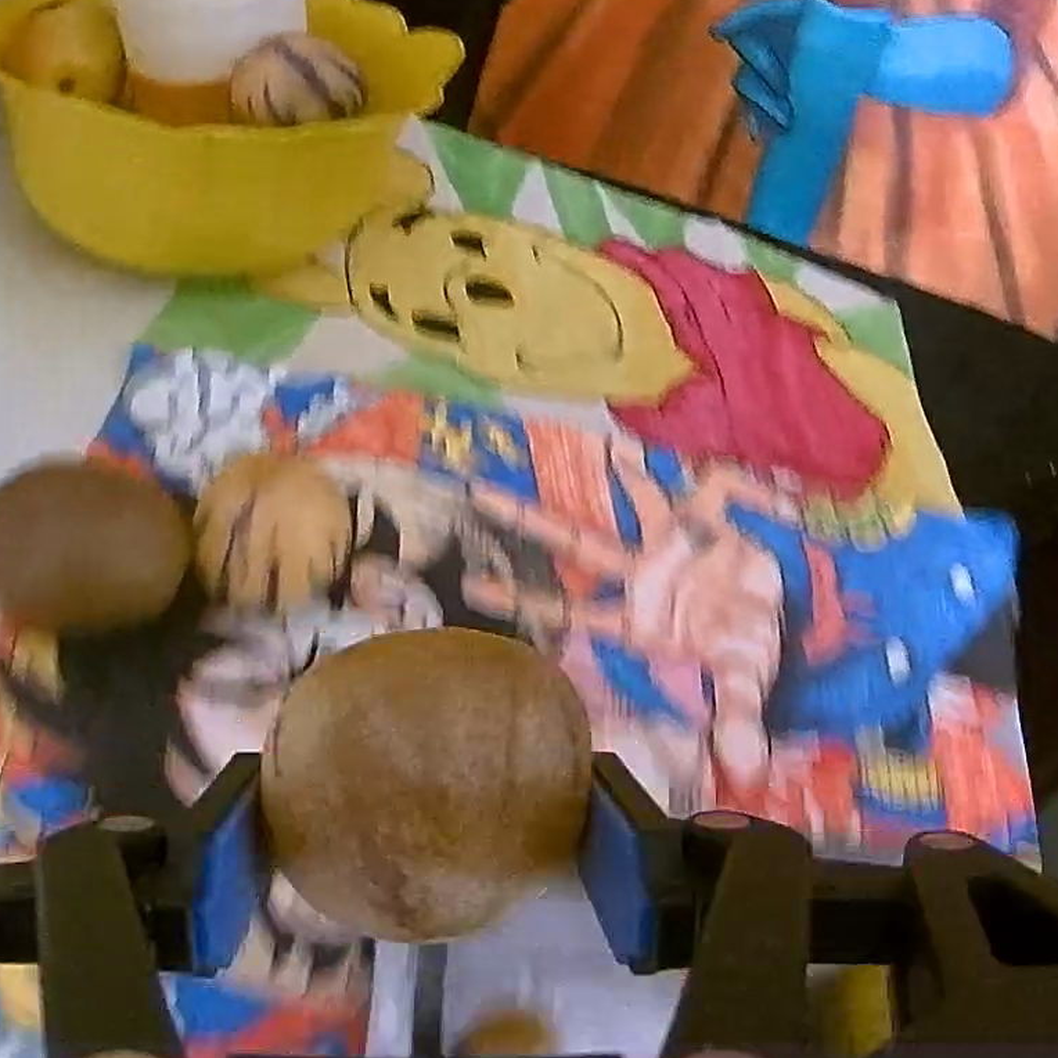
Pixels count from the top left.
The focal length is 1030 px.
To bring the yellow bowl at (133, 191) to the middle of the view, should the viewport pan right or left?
Left
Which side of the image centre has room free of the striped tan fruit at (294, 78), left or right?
Right
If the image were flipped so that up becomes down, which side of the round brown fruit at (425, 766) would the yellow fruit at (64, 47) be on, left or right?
Left
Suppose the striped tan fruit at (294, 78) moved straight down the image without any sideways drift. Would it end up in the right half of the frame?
No
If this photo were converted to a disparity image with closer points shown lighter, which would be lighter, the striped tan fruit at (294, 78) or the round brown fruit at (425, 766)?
The round brown fruit
